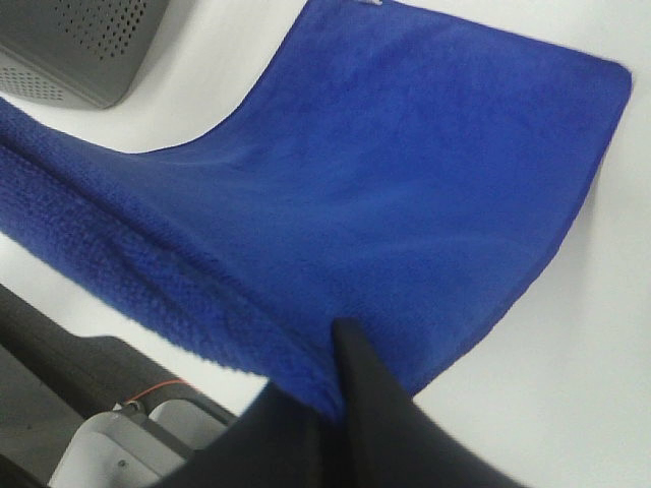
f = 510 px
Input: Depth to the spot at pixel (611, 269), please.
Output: 16.8 in.
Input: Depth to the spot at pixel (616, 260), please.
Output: 16.8 in.
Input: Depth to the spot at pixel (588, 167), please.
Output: 17.3 in.
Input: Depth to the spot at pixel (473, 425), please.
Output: 16.8 in.
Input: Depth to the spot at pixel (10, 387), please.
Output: 51.0 in.
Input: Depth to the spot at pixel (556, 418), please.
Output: 16.2 in.
